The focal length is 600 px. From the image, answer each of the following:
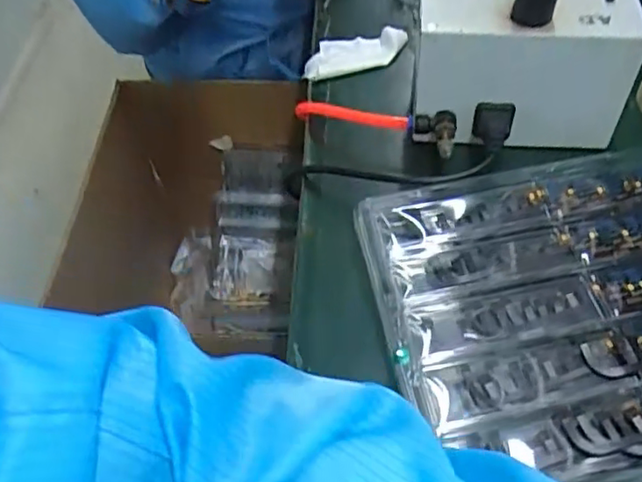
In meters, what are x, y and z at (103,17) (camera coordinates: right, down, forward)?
(-0.259, -0.268, 0.745)

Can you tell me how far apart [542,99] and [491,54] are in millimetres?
59

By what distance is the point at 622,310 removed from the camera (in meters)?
0.369

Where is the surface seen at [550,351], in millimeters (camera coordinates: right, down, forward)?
(142, 69, 364)

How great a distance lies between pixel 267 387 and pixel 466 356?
0.143 meters

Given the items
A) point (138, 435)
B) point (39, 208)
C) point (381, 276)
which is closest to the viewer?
point (138, 435)

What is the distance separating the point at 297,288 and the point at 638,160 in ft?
0.916

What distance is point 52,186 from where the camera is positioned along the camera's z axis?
1.135m

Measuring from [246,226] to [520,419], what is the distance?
648 millimetres

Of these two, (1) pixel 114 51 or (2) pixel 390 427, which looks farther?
(1) pixel 114 51

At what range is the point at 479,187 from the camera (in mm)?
439

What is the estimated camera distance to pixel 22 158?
110.0 centimetres

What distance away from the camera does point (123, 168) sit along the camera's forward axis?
1048 millimetres

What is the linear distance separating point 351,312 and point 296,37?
50.2 centimetres

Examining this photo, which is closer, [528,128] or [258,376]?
[258,376]

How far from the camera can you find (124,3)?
70.4 centimetres

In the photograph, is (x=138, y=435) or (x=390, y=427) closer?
(x=138, y=435)

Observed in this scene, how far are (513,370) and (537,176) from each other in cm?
15.0

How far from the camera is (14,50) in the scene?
35.35 inches

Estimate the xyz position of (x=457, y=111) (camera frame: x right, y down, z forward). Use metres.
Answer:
(0.108, -0.102, 0.473)

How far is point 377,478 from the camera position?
245mm

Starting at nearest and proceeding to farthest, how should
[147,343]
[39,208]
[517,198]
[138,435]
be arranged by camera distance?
[138,435] → [147,343] → [517,198] → [39,208]

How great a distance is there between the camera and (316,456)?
0.243 m
